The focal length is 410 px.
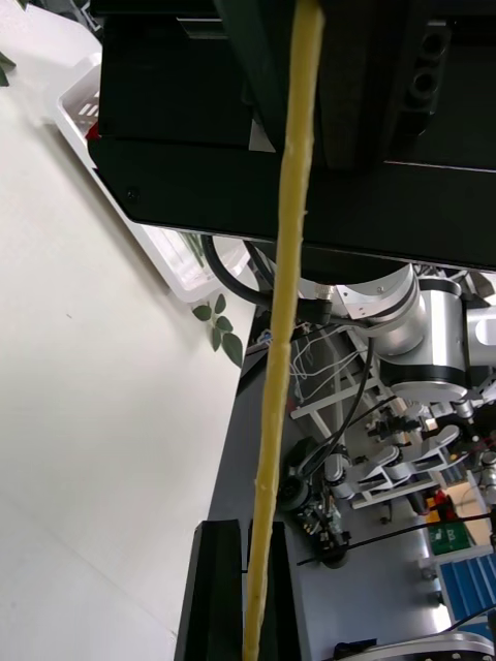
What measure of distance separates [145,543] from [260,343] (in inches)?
29.74

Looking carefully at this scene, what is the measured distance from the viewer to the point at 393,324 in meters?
0.35

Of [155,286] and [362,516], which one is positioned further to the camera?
[362,516]

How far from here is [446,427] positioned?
2135 millimetres

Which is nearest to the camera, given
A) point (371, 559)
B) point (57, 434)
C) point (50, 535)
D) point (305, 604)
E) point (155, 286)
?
point (50, 535)

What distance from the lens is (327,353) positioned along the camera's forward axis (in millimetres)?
4102

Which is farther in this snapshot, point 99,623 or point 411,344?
point 411,344

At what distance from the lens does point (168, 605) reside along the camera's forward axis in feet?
1.30

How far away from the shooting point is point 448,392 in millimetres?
418

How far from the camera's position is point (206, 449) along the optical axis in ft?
1.86

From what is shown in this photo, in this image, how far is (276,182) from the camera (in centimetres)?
9.1

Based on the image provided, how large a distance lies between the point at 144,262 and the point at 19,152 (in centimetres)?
22.2

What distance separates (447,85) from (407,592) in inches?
170.89

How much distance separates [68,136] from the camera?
1.876ft

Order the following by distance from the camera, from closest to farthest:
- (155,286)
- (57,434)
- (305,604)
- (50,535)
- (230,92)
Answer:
(230,92)
(50,535)
(57,434)
(155,286)
(305,604)

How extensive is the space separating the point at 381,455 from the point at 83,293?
7.045 ft

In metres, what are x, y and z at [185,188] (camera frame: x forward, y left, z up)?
(0.097, 0.014, 0.034)

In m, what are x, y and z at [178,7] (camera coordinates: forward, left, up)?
(0.088, 0.015, 0.071)

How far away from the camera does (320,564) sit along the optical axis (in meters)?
2.36

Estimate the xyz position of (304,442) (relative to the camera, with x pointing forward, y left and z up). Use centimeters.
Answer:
(263.8, -38.1, -73.0)

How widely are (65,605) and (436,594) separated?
519.5 cm

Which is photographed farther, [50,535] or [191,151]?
[50,535]
